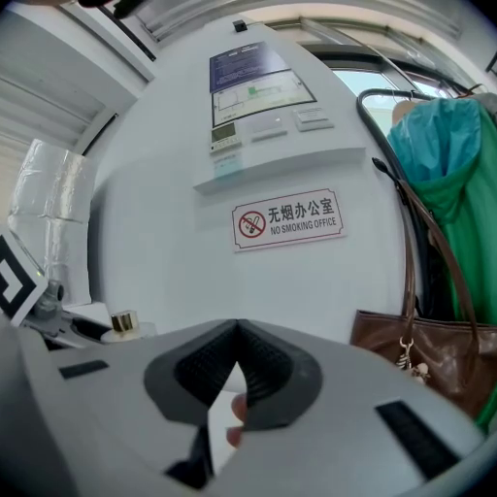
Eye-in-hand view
Depth of the no-smoking sign from the viewer in mm? No need to be exact. Leave out the unit. 312
What's the overall length of the no-smoking sign in mm? No need to be exact. Leave out the unit. 246
